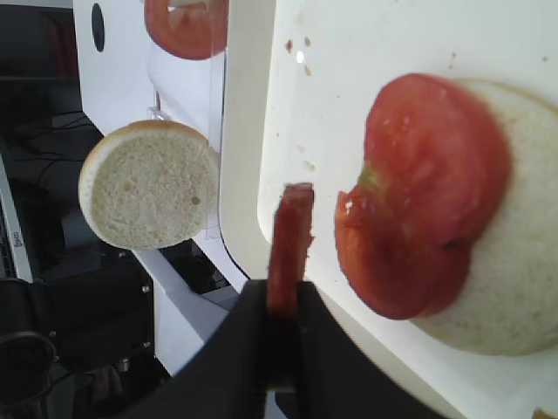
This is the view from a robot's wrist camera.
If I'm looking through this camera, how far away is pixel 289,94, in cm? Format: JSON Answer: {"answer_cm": 23.0}
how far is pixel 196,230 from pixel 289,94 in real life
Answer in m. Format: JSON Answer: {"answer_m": 0.130}
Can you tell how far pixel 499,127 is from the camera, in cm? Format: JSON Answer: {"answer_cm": 12.5}
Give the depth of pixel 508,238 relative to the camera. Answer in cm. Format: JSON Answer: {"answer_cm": 12.9}
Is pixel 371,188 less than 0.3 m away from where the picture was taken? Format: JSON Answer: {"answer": true}
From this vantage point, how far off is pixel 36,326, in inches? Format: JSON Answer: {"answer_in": 14.3}
